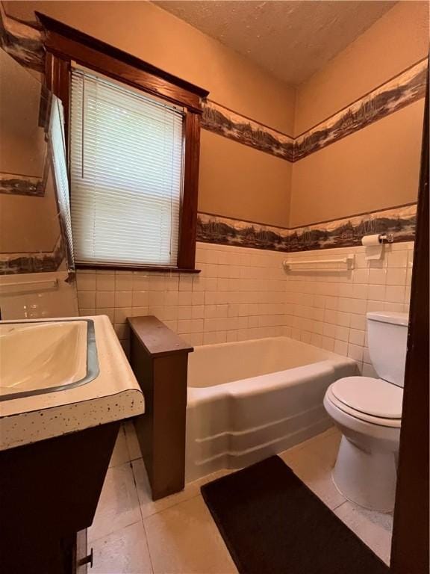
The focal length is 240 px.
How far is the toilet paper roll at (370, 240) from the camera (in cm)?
166.0
